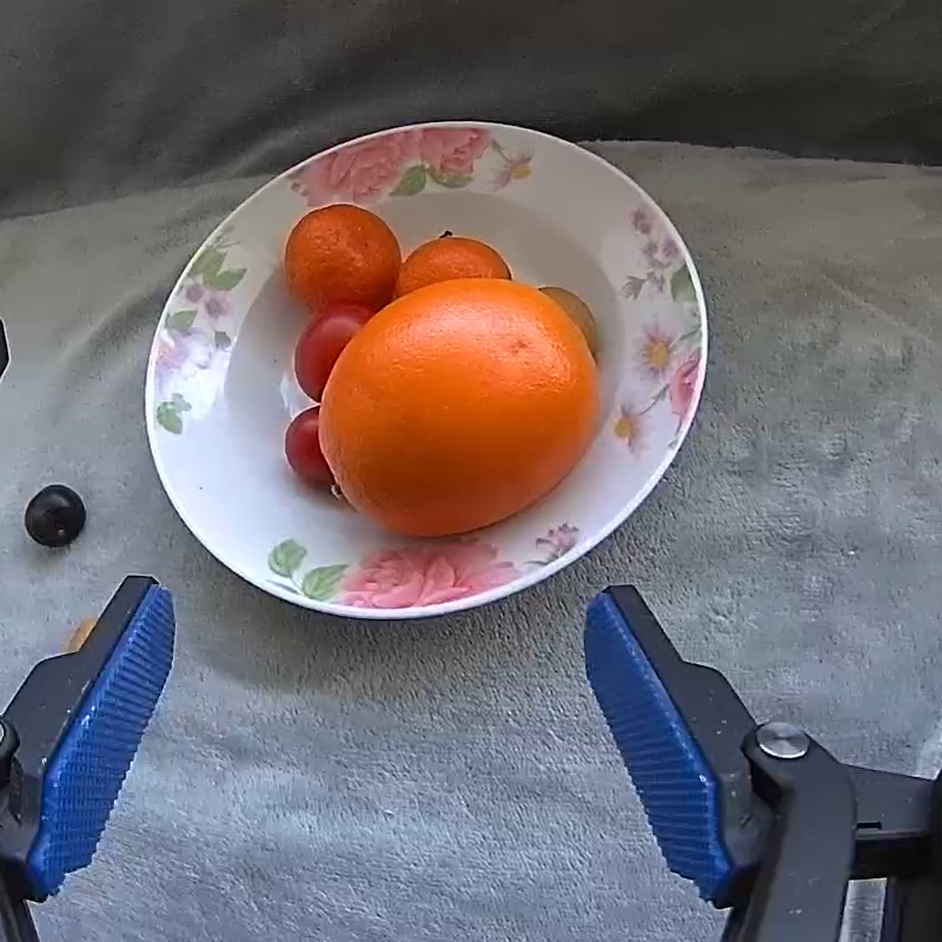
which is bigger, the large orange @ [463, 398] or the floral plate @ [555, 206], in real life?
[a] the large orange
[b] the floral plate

[b]

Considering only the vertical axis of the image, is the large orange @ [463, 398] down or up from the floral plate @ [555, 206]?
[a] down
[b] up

[a]

